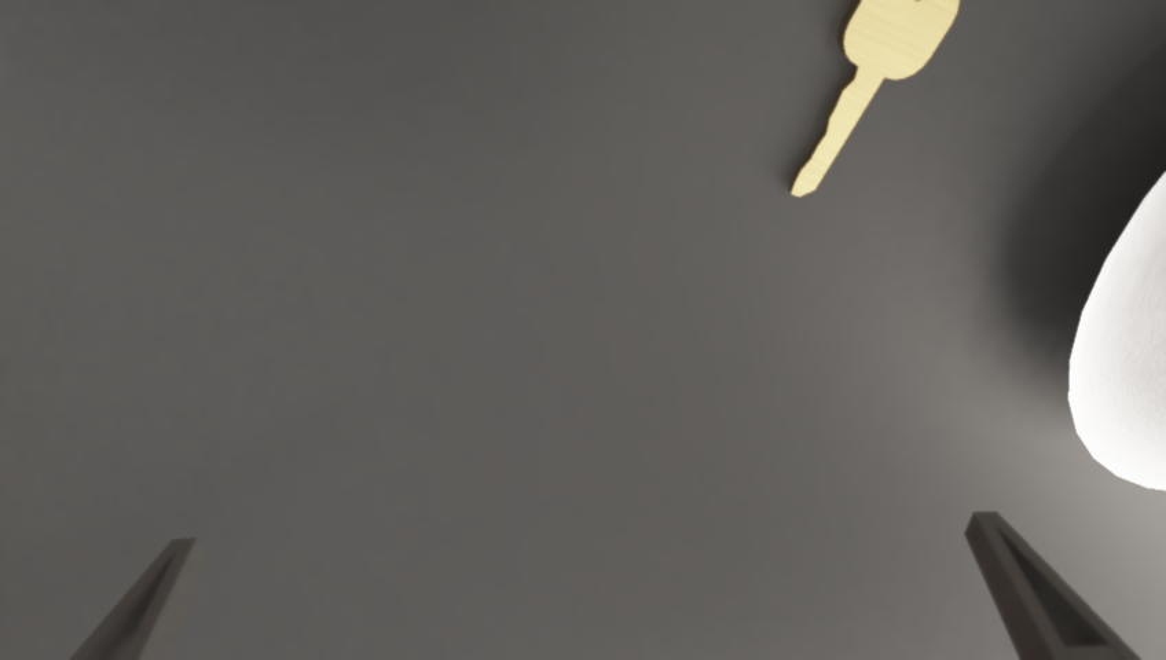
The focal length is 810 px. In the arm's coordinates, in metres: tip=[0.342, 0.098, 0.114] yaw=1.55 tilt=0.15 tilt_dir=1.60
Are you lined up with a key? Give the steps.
Key: at (875, 57)
Going straight down, the gripper lands at: (506, 174)
Offset right in the picture: about 0.087 m
Offset up in the picture: about 0.023 m
Picture right, in the arm's axes = (cos(yaw), sin(yaw)) = (cos(1.55), sin(1.55)) = (0.021, 1.000)
Picture up, in the arm's axes = (-sin(yaw), cos(yaw)) = (-1.000, 0.021)
Move = offset right * picture right + offset up * picture up = 0.087 * (0.021, 1.000) + 0.023 * (-1.000, 0.021) = (-0.021, 0.087) m
New position = tip + move = (0.342, 0.098) + (-0.021, 0.087) = (0.321, 0.185) m
Length of the move = sqrt((-0.021)^2 + 0.087^2) = 0.089 m
Lined up (within 0.02 m)? 0.089 >= 0.02, so no
